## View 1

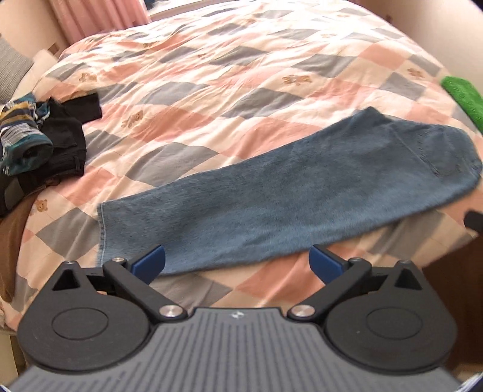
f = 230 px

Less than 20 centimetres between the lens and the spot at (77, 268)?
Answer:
yep
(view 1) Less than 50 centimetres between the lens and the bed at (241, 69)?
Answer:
nope
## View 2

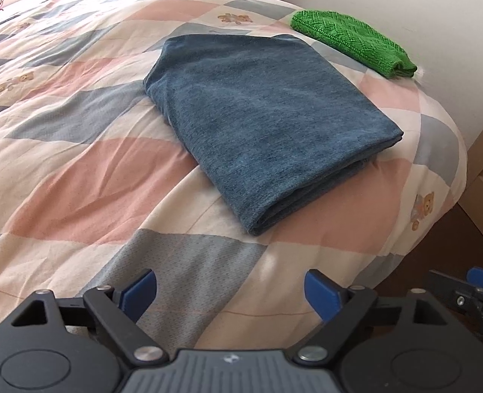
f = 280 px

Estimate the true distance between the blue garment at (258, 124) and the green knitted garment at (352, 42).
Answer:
Looks like 41.9 centimetres.
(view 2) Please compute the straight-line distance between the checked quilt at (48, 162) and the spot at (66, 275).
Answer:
Estimated: 13.3 centimetres.
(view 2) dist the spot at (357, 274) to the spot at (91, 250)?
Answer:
approx 24.9 centimetres
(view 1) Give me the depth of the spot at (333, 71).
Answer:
The spot at (333, 71) sits about 55.9 centimetres away.
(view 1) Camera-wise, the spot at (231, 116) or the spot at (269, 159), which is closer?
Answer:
It's the spot at (269, 159).
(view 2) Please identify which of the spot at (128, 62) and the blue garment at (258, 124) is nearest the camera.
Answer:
That would be the blue garment at (258, 124).
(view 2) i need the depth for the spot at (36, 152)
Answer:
The depth is 24.3 centimetres.
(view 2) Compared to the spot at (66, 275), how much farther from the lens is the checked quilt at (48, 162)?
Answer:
6.1 centimetres.
